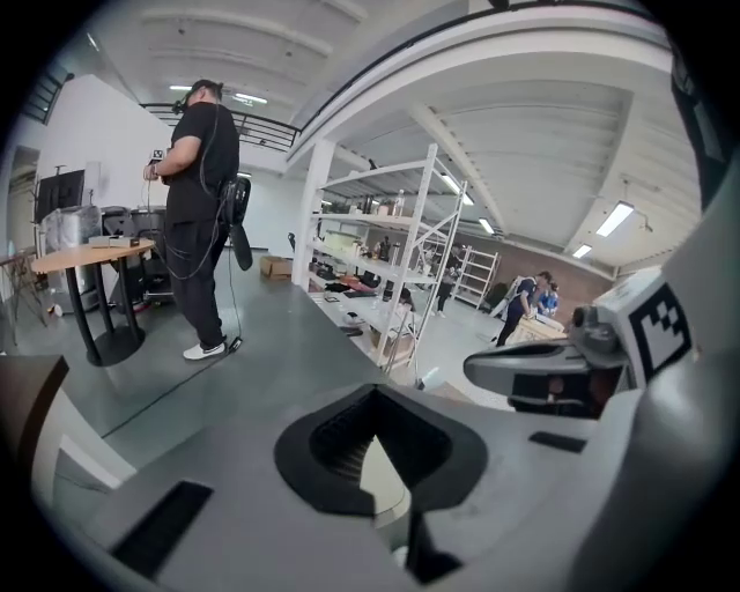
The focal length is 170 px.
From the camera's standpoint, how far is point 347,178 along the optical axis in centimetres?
162.9

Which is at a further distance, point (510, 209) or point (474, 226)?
point (474, 226)

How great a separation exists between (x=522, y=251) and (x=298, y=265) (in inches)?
240.99

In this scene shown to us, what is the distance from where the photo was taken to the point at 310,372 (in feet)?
3.606

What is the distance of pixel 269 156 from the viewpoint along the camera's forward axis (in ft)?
10.043

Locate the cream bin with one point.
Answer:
(377,476)

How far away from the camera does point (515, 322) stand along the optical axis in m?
2.324

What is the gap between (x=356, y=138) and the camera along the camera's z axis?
2194 millimetres

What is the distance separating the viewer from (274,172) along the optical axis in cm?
400.1

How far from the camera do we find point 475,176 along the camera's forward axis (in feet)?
7.369

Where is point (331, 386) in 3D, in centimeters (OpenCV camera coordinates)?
(-25.9, 57.4, 102.9)

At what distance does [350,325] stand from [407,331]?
2.374 feet

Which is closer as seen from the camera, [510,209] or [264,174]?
[510,209]

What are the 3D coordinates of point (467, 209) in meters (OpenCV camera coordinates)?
(2.566, -2.341, 4.086)

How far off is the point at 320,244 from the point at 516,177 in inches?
121.92

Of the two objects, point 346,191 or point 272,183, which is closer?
point 346,191

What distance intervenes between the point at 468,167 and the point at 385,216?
6.634ft

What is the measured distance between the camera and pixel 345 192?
7.152 feet
